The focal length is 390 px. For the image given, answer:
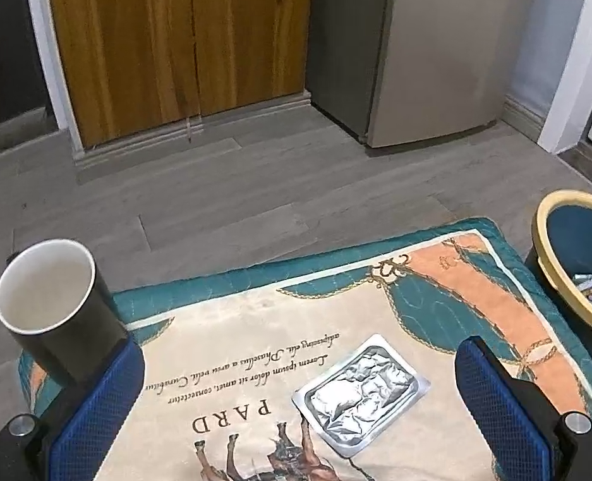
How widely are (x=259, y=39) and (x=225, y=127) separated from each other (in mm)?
243

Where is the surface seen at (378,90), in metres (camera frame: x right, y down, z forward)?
(0.181, -0.333, 0.805)

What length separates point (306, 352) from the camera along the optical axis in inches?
12.49

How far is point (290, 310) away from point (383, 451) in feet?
0.484

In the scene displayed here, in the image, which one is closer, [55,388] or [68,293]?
[68,293]

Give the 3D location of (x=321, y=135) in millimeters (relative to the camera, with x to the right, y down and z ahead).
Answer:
(66, -275, 997)

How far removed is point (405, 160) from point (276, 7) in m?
0.490

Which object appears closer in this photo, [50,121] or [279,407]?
[279,407]

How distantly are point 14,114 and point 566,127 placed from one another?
1827 mm

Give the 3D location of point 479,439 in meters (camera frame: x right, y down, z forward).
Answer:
(0.147, 0.160, 0.258)

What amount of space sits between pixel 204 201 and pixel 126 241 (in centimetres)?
18.4

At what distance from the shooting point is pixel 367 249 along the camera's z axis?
1.295 ft

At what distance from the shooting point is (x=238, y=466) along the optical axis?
0.246 metres

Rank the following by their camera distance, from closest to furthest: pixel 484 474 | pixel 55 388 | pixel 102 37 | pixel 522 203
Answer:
pixel 484 474, pixel 55 388, pixel 102 37, pixel 522 203

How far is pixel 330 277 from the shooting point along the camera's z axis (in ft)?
1.212

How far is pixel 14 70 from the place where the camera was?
3.059ft

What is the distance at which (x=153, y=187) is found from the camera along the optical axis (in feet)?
2.709

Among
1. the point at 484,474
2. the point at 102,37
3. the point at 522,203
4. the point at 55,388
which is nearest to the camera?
the point at 484,474

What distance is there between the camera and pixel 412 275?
0.376 meters

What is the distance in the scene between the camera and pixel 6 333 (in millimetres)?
540

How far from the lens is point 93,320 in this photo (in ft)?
0.736

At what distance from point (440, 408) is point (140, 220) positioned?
66.5cm

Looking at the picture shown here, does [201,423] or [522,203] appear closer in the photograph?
[201,423]
